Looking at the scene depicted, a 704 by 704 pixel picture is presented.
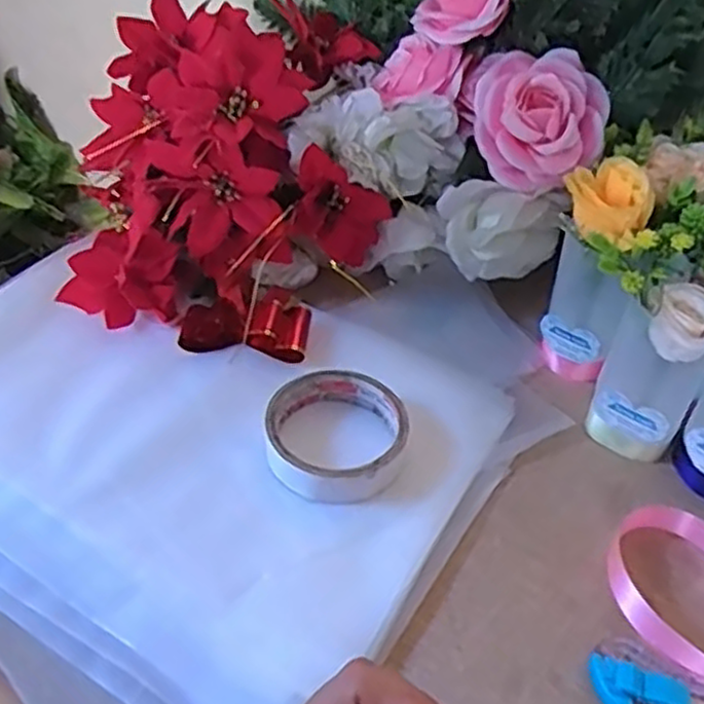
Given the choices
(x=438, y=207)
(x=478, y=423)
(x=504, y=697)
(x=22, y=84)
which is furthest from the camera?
(x=22, y=84)

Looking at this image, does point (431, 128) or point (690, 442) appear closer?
point (690, 442)

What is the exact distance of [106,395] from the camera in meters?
0.498

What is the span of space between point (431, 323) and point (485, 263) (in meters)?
0.079

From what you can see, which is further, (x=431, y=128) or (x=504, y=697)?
(x=431, y=128)

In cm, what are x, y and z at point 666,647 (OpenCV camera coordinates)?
(16.6, 15.6, 40.6)

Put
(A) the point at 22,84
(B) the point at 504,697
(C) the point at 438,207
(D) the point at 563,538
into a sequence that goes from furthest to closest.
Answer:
(A) the point at 22,84 > (C) the point at 438,207 > (D) the point at 563,538 > (B) the point at 504,697

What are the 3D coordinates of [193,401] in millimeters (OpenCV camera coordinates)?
(-104, 32, 496)

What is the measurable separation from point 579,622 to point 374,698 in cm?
21.6

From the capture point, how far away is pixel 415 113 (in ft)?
1.815

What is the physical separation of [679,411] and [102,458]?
0.361m

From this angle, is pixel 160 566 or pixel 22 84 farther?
pixel 22 84

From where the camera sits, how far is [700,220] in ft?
1.391

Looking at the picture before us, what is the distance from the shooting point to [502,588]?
1.371ft

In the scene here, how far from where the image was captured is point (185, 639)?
0.383 m

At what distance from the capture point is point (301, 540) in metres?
0.425

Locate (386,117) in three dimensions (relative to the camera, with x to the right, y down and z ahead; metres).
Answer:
(0.026, -0.174, 0.550)

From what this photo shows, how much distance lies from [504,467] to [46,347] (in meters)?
0.321

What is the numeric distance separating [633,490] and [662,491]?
0.067 feet

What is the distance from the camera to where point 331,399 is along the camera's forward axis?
50.6 cm

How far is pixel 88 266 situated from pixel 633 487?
0.411m

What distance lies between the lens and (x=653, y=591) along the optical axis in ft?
1.392

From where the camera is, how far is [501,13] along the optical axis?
531mm
